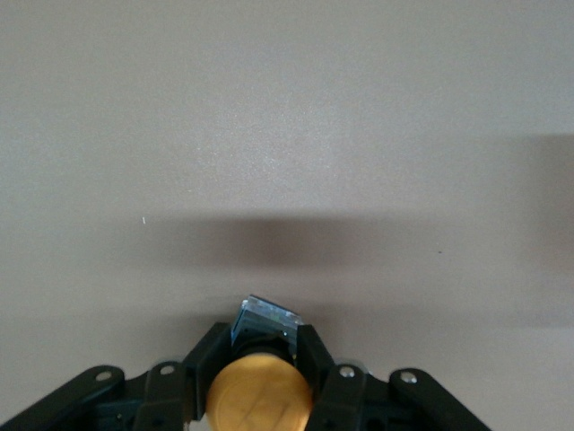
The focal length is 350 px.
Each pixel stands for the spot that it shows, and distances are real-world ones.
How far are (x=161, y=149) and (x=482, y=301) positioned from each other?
20.5 centimetres

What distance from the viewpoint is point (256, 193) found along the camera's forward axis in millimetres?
198

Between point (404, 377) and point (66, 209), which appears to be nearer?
point (404, 377)

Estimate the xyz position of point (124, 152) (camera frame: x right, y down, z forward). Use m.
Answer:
(-0.094, -0.037, 0.196)

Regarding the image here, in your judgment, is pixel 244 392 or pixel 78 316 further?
pixel 78 316

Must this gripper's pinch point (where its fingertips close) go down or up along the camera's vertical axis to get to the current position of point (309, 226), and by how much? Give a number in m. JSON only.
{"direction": "up", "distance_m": 0.054}

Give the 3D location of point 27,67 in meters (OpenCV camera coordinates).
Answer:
(-0.147, -0.084, 0.193)

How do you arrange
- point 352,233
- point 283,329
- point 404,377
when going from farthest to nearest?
point 352,233, point 283,329, point 404,377

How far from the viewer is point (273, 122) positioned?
7.68 inches

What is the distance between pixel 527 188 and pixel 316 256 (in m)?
0.128

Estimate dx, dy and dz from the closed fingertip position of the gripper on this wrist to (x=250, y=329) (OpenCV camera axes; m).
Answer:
(-0.009, -0.003, 0.010)

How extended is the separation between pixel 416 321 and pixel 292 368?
0.102 meters

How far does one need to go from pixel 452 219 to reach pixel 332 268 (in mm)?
75

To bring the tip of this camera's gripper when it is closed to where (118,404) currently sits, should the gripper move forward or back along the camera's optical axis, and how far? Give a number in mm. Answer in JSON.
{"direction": "back", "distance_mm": 62}

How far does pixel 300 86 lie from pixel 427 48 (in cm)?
7.4

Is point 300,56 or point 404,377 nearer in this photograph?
point 404,377

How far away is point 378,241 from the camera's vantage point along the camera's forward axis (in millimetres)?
200

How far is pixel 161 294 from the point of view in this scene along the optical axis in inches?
7.93

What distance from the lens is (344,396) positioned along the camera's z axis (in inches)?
4.00

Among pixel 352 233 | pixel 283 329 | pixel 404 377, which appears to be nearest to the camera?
pixel 404 377

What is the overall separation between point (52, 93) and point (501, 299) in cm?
28.4

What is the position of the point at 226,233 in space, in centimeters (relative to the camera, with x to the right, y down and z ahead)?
(-3.6, 1.0, 19.9)

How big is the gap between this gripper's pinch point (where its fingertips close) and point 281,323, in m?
0.023

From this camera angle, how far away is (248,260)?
0.657ft

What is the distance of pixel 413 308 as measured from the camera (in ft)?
0.663

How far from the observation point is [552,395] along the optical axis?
0.205 m

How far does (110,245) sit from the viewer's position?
199 millimetres
